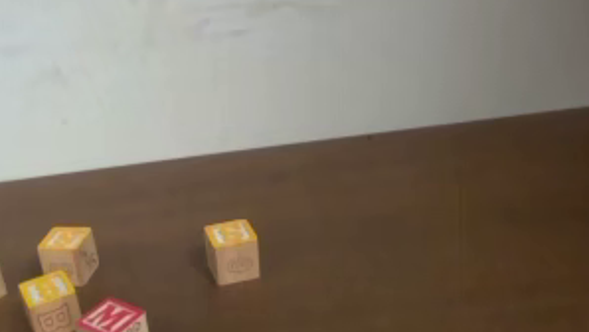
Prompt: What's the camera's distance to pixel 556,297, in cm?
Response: The camera is 41.2 cm from pixel 556,297.

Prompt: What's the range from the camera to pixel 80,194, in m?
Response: 0.561 m, roughly.

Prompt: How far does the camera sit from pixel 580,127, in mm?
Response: I'd say 651 mm.

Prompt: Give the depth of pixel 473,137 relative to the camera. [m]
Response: The depth is 0.639 m.

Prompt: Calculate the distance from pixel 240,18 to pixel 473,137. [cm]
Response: 24.3 cm

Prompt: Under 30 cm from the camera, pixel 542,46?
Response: Nope.

